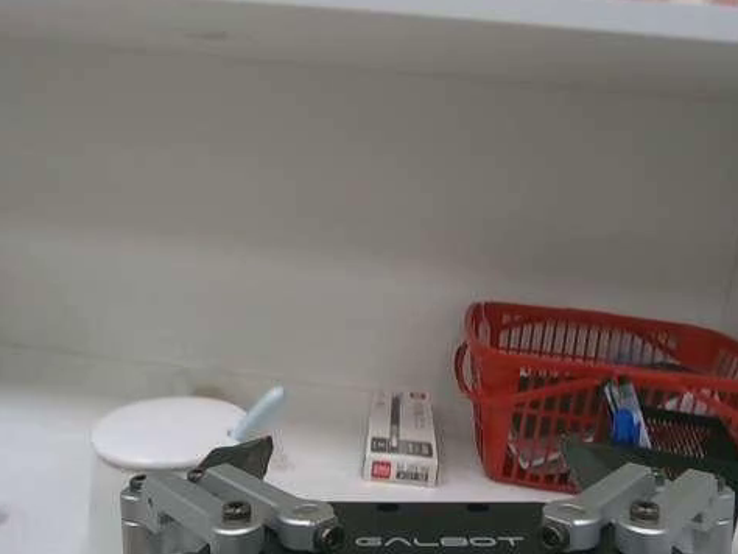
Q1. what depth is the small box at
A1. 49.7 centimeters

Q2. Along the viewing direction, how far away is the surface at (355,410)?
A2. 59.6 centimeters

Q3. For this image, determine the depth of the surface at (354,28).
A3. 40.4 centimeters

